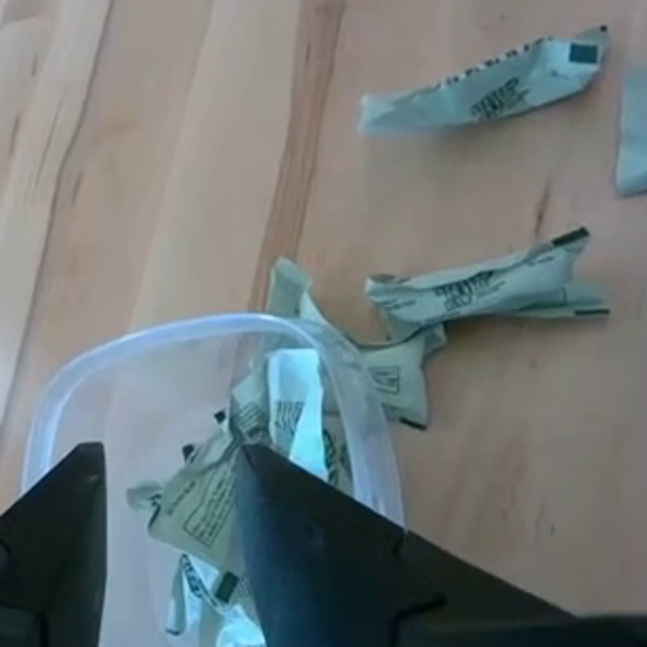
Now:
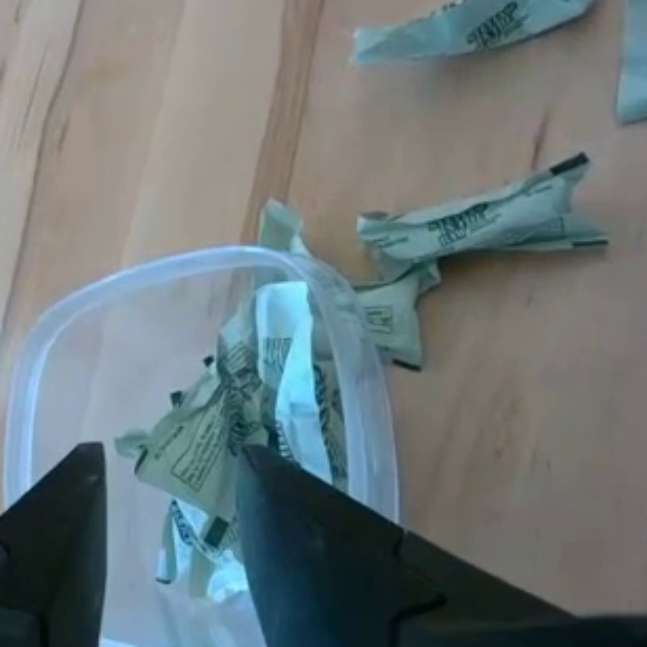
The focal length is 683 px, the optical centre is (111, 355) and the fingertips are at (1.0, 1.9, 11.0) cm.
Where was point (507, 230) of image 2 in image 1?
[511, 298]
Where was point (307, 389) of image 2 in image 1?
[318, 455]
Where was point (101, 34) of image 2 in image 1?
[117, 86]
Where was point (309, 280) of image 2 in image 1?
[319, 346]
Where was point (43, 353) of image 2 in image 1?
[59, 407]
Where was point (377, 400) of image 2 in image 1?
[383, 456]
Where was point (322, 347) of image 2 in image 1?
[329, 405]
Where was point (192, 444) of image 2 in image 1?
[204, 500]
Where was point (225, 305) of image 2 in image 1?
[236, 362]
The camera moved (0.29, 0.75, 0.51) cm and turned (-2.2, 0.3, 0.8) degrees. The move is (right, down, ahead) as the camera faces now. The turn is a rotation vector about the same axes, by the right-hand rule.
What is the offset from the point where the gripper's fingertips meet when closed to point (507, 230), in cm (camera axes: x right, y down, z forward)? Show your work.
In image 1: (511, 298)
Lens distortion: small
Corrected for the turn = (511, 298) rotated by (2.2, -0.3, -0.8) degrees = (507, 266)
Parallax in y = 266 - 230 = 36 px
Pixels from centre = 266 - 355 = -89 px
Depth = (focal length × move down - pixels from centre × move ahead) / parallax = (683 × 0.75 - (-89) × 0.51) / 36 = (512.25 - (-45.39)) / 36 = 557.64 / 36 = 15.5 cm
Right of the camera = (x - centre x) × depth / focal length = (507 - 111) × 15.5 / 683 = 9.0 cm
Down from the camera = (y - centre y) × depth / focal length = (230 - 355) × 15.5 / 683 = -2.8 cm
Offset = (right, down, depth) - fingertips = (9.0, -2.8, 15.5) - (1.0, 1.9, 11.0) = (8.0, -4.7, 4.5) cm
Between the fingers? no
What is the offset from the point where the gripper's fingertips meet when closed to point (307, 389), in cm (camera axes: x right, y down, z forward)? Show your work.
In image 1: (318, 455)
Lens distortion: small
Corrected for the turn = (318, 455) rotated by (2.2, -0.3, -0.8) degrees = (314, 425)
Parallax in y = 425 - 389 = 36 px
Pixels from centre = 425 - 355 = 70 px
Depth = (focal length × move down - pixels from centre × move ahead) / parallax = (683 × 0.75 - 70 × 0.51) / 36 = (512.25 - 35.7) / 36 = 476.55 / 36 = 13.2 cm
Right of the camera = (x - centre x) × depth / focal length = (307 - 111) × 13.2 / 683 = 3.8 cm
Down from the camera = (y - centre y) × depth / focal length = (389 - 355) × 13.2 / 683 = 0.7 cm
Offset = (right, down, depth) - fingertips = (3.8, 0.7, 13.2) - (1.0, 1.9, 11.0) = (2.8, -1.2, 2.2) cm
Between the fingers? no
